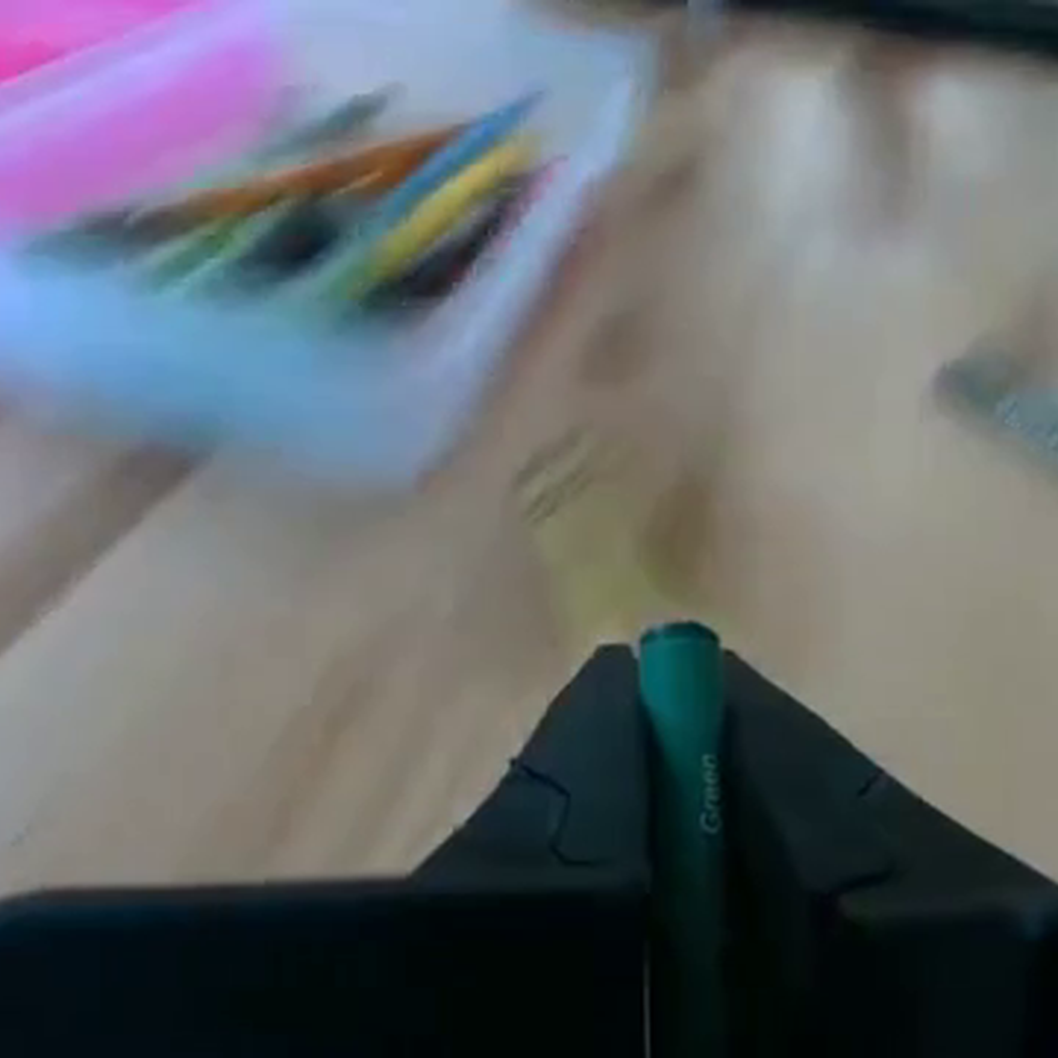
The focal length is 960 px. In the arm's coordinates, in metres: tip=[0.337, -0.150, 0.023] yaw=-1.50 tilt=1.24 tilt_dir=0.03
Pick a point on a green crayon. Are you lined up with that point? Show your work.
Green crayon: at (680, 794)
Going straight down, the gripper lands at: (640, 885)
Offset right in the image ≈ -0.006 m, after correcting for the viewing angle (in raw pixels, the point is right of the landing spot)
Offset up in the image ≈ -0.025 m, after correcting for the viewing angle (in raw pixels, the point is above the landing spot)
Image right, in the arm's axes = (cos(yaw), sin(yaw)) = (cos(-1.50), sin(-1.50)) = (0.071, -0.997)
Image up, in the arm's axes = (-sin(yaw), cos(yaw)) = (0.997, 0.071)
Move = offset right × image right + offset up × image up = -0.006 × (0.071, -0.997) + (-0.025) × (0.997, 0.071) = (-0.025, 0.004) m
New position = tip + move = (0.337, -0.150) + (-0.025, 0.004) = (0.312, -0.146) m
Distance to move = √((-0.025)² + 0.004²) = 0.025 m
Lined up (within 0.02 m)? 0.025 ≥ 0.02, so no
